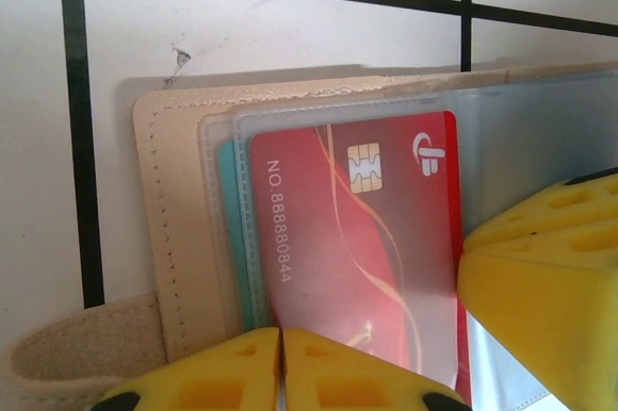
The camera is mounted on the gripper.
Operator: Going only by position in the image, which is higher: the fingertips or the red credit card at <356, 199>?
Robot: The red credit card at <356, 199>
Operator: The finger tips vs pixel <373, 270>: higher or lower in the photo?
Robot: Lower
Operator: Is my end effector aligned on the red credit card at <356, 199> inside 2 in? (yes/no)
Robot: Yes
